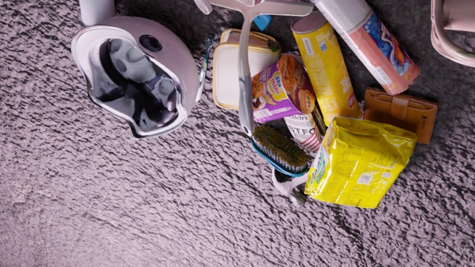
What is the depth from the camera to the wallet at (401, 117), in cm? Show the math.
Opposite edges: (363, 104), (433, 125)
Physical size across the view ≈ 13.3 cm
Apparent size = √((433 - 363)² + (125 - 104)²) = 73 px
Focal length ≈ 620 px
Depth = focal length × physical size / apparent size = 620 × 13.3 / 73 = 113.0 cm
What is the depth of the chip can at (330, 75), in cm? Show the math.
Opposite edges: (312, 12), (349, 117)
Physical size across the view ≈ 19.8 cm
Apparent size = √((349 - 312)² + (117 - 12)²) = 111 px
Depth = focal length × physical size / apparent size = 620 × 19.8 / 111 = 110.6 cm
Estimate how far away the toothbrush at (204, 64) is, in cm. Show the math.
Opposite edges: (211, 34), (195, 100)
Physical size across the view ≈ 13.8 cm
Apparent size = √((211 - 195)² + (100 - 34)²) = 68 px
Depth = focal length × physical size / apparent size = 620 × 13.8 / 68 = 125.8 cm
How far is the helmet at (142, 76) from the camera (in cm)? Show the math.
Opposite edges: (78, 67), (197, 67)
Physical size across the view ≈ 23.4 cm
Apparent size = 197 - 78 = 119 px
Depth = focal length × physical size / apparent size = 620 × 23.4 / 119 = 121.9 cm
